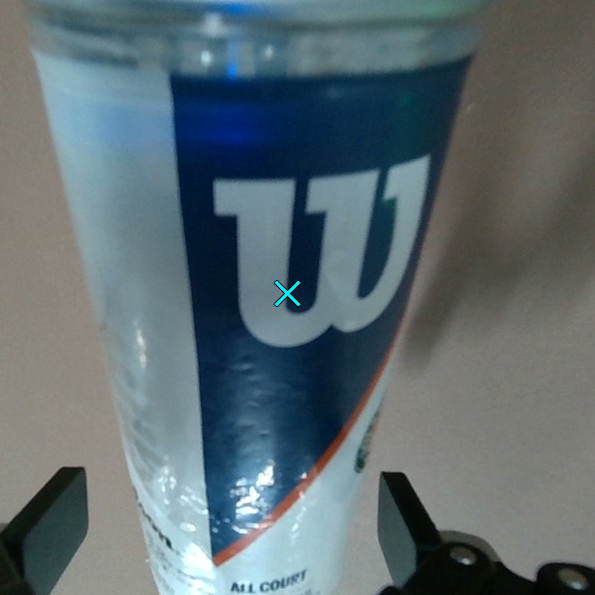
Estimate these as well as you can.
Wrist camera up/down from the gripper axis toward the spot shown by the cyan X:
up
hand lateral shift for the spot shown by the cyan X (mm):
right: 14
